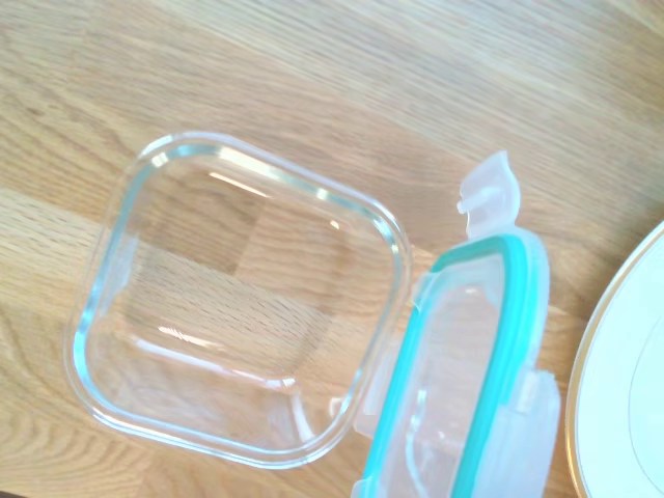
### Compute the depth of point (258, 33) in camera coordinates. Reply in plain English.
Point (258, 33) sits about 28.9 centimetres away.

### Give the depth of point (249, 107) relative to the camera. Reply in plain English.
Roughly 29.6 centimetres.

### I need to know if point (331, 280) is closer than 20 centimetres to the camera. (yes/no)
no

### Give the depth of point (263, 375) relative to the camera. Reply in plain English.
It's 32.9 centimetres away.

### What's the as-the-crow-flies distance from point (211, 90) to point (167, 434)? Reply in plain English.
That's roughly 17.6 centimetres.

### Point (167, 434) closer than 10 centimetres to the lens? (yes/no)
no

### How far is point (583, 292) from where the picture was taken? Reply in plain English.
35.9 centimetres or so.

